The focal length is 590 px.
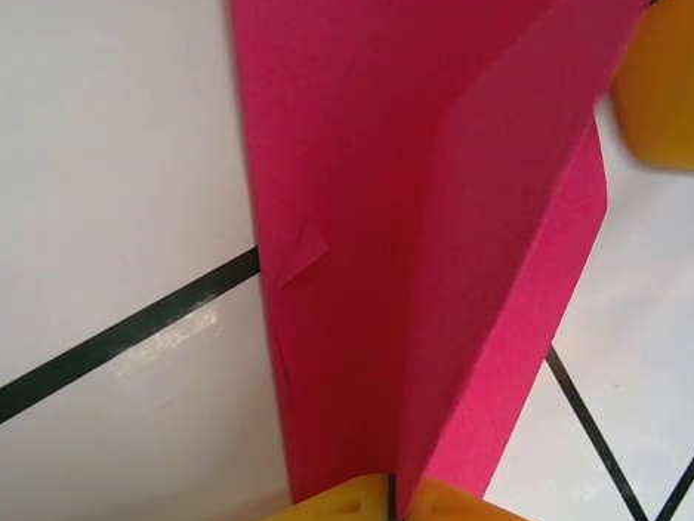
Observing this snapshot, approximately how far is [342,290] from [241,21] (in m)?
0.05

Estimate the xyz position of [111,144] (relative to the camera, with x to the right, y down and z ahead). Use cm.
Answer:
(-3.5, -1.7, 9.1)

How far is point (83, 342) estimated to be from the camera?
0.269ft

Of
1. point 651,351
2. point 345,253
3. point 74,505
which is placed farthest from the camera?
point 651,351

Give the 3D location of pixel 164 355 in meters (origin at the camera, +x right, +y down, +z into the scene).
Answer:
(-0.026, 0.014, 0.087)

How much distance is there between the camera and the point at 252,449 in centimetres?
8.9

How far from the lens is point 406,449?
0.09m

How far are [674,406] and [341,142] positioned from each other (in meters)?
0.11

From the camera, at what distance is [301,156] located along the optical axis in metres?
0.11

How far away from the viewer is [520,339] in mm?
122

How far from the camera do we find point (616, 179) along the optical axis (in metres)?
0.15

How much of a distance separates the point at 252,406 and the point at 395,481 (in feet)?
0.08

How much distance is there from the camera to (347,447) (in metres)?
0.10

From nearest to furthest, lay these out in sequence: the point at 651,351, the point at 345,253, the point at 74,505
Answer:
the point at 74,505 < the point at 345,253 < the point at 651,351

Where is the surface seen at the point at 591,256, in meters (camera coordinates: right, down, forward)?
(0.060, -0.001, 0.139)

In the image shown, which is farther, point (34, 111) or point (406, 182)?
point (406, 182)

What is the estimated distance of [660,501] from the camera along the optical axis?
0.13 meters

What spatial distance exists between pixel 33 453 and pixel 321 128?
0.225 feet

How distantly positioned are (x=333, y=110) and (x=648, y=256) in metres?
0.10

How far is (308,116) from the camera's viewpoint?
0.11 m

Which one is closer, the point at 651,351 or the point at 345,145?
the point at 345,145

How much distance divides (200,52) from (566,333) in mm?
94
